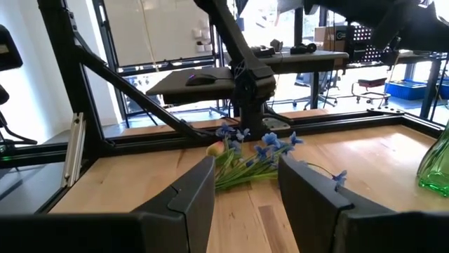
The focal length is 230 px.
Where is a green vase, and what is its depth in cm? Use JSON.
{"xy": [432, 175], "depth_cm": 32.9}
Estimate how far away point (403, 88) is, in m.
3.270
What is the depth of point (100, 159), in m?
0.499
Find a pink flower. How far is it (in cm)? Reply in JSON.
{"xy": [215, 150], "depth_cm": 44.0}
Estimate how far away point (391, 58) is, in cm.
202.8
